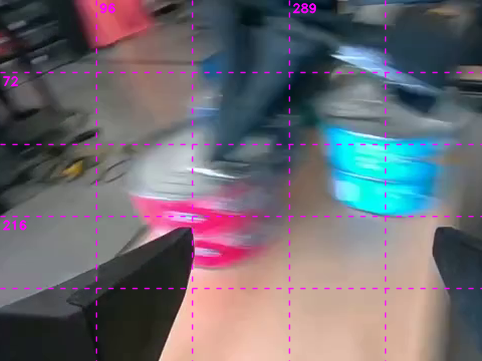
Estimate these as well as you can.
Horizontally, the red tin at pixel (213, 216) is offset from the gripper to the left.
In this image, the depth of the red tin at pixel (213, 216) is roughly eighteen centimetres.
